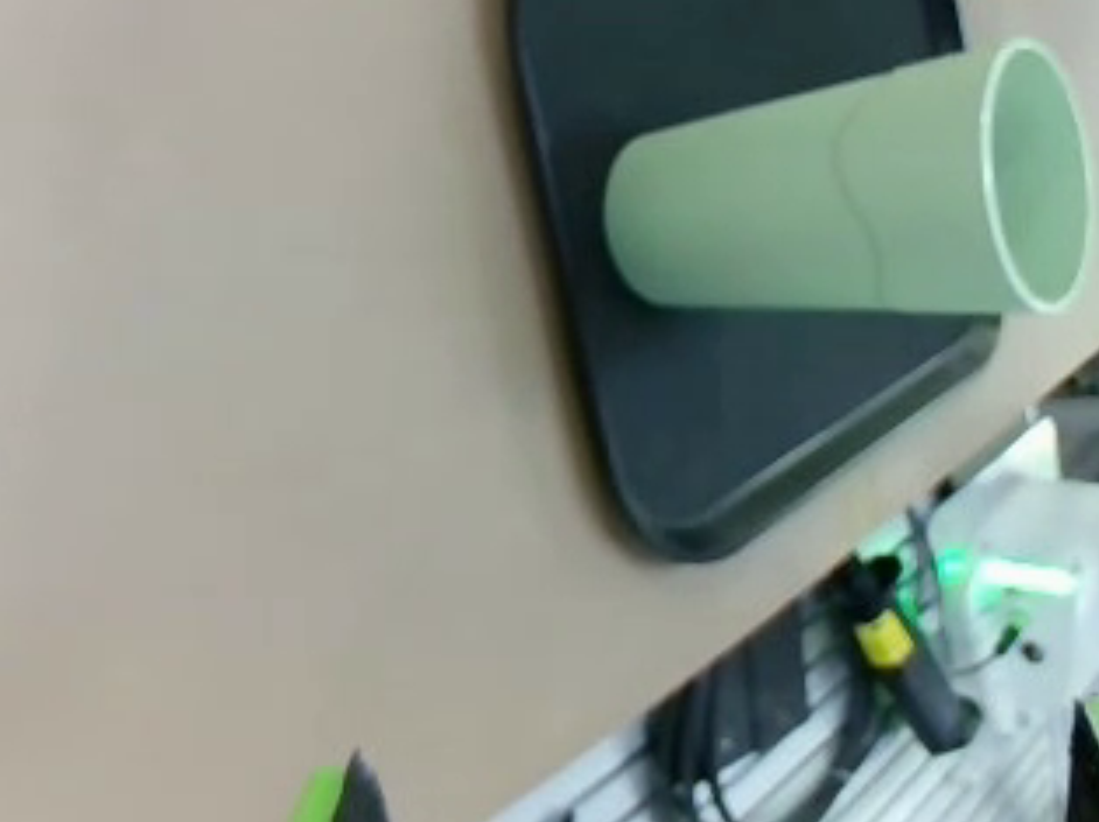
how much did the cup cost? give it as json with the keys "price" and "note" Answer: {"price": null, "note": "can't tell the price from the photo"}
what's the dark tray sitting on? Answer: it's on a beige tabletop.
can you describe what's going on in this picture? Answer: a pale green cup is over a dark tray on a beige tabletop. past the table's edge there's some equipment with black cables, a glowing green light and a black cylindrical thing with a yellow band. bits of the gripper's fingers show at the bottom and right edges.
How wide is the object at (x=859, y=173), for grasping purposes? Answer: 0.07 m
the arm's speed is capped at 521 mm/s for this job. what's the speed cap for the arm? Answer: 521 mm/s
